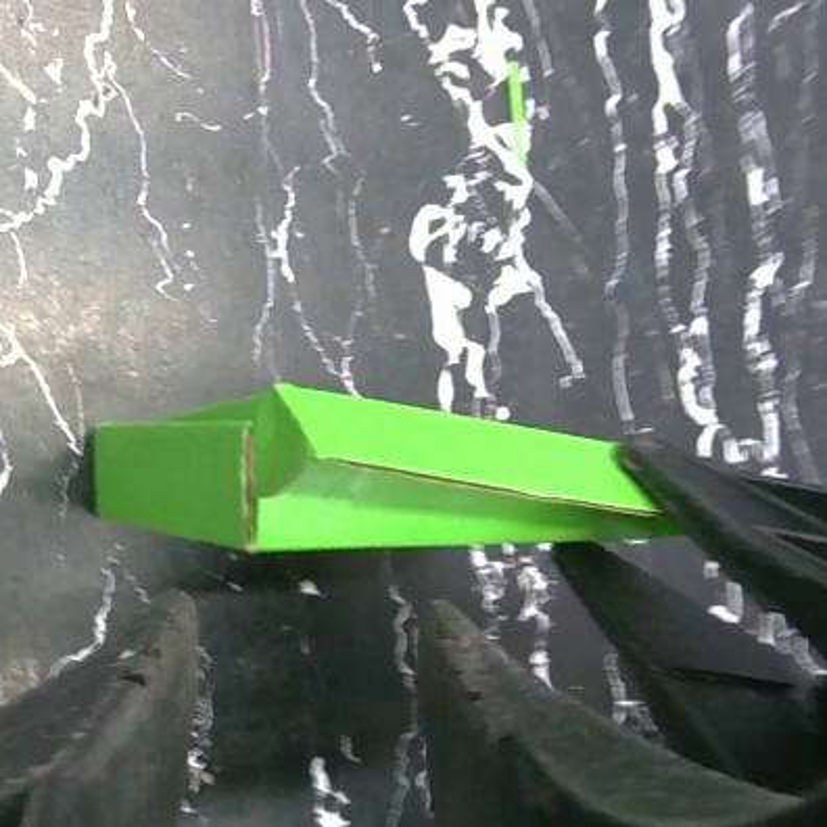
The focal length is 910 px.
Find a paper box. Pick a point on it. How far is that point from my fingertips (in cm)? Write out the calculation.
Where the fingertips would meet: pixel (303, 617), depth ≈ 14.9 cm
Paper box: pixel (293, 468), depth ≈ 16.7 cm
Forward = object depth − fingertip depth = 16.7 − 14.9 = 1.8 cm
Right of the fingertips ≈ -0.2 cm
Down from the fingertips ≈ -2.5 cm
Total distance = √(forward² + right² + down²) = √(1.8² + (-0.2)² + (-2.5)²) = 3.1 cm
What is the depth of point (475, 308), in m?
0.31
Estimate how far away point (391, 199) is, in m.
0.29
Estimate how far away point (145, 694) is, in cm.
11.5
